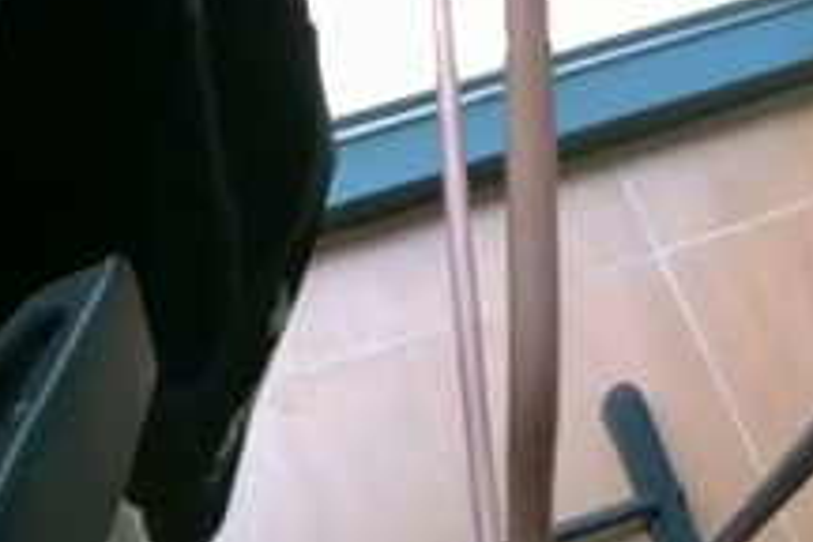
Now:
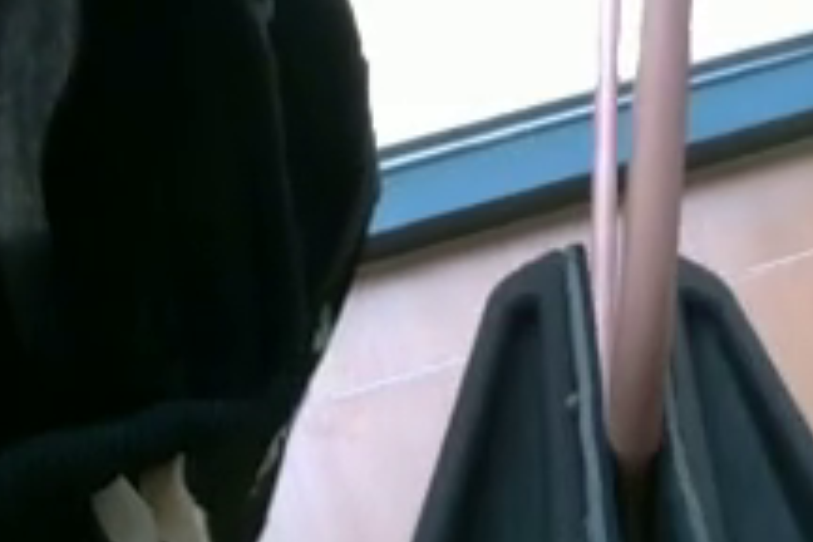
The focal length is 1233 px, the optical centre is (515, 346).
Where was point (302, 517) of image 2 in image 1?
[265, 497]
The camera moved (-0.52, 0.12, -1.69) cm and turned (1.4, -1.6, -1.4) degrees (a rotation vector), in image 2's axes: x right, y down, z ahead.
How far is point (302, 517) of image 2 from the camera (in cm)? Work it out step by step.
In image 1: (265, 497)
Lens distortion: small
Corrected for the turn = (265, 497) rotated by (-1.4, 1.6, 1.4) degrees = (296, 521)
Disparity in x = 296 - 302 = -6 px, too small to triangulate
Depth ≈ 125.2 cm
